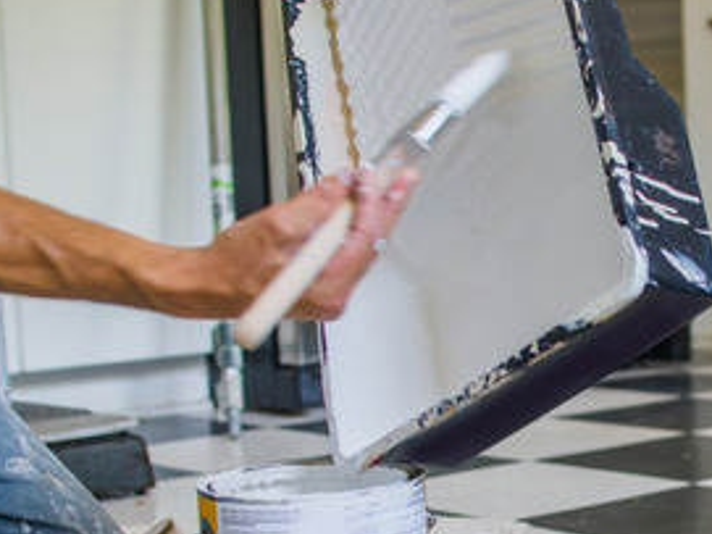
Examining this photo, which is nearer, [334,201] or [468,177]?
[334,201]

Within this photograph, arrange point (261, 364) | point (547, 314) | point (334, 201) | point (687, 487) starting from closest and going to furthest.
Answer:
point (334, 201), point (547, 314), point (687, 487), point (261, 364)

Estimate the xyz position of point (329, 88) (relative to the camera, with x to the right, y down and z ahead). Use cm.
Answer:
(-2, -12, 118)

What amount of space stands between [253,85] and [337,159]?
1.38m

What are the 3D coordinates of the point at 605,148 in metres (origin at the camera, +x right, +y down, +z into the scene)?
(0.13, -0.06, 0.87)

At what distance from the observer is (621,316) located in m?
0.87

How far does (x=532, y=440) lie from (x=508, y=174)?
1129 millimetres

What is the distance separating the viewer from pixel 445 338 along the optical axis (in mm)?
1100

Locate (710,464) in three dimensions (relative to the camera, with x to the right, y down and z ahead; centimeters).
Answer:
(40, 22, 191)

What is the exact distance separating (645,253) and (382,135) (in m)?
0.34

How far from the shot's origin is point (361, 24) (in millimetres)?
1169

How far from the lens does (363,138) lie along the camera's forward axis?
3.82ft

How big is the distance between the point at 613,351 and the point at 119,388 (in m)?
1.71

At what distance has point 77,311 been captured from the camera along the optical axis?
2411mm

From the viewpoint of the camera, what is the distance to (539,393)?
99 cm

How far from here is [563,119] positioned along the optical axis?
1.01 metres

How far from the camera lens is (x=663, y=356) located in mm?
2989

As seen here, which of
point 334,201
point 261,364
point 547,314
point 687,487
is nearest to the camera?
point 334,201

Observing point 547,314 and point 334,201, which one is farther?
point 547,314

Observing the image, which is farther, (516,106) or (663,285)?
(516,106)

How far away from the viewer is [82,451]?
1.91 meters

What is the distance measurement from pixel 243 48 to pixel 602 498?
1041 millimetres

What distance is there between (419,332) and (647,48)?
1.93m
